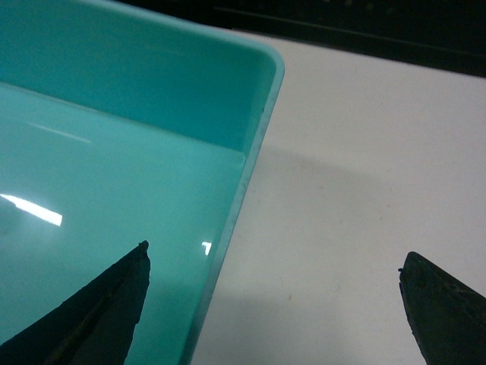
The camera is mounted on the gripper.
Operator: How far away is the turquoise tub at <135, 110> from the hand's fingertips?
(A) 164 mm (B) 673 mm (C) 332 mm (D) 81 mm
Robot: A
